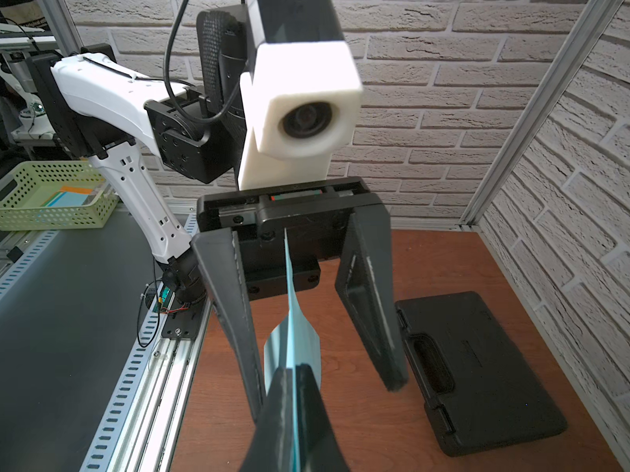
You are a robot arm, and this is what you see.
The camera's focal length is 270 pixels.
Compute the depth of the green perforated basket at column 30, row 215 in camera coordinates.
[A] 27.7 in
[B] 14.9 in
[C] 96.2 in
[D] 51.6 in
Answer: [A] 27.7 in
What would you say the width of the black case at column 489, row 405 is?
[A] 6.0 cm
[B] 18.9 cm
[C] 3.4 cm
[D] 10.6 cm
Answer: [B] 18.9 cm
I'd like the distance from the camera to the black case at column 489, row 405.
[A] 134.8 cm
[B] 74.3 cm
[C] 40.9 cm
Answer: [C] 40.9 cm
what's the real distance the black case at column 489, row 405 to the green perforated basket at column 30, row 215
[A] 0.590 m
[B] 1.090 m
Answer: [B] 1.090 m
